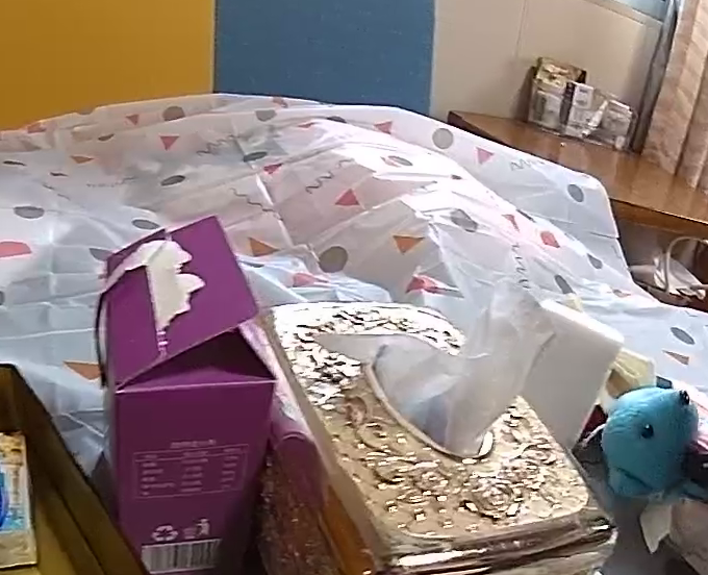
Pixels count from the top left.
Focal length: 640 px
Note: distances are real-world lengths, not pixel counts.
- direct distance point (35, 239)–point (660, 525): 55.8 cm
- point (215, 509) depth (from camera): 24.7 cm
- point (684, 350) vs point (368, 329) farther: point (684, 350)
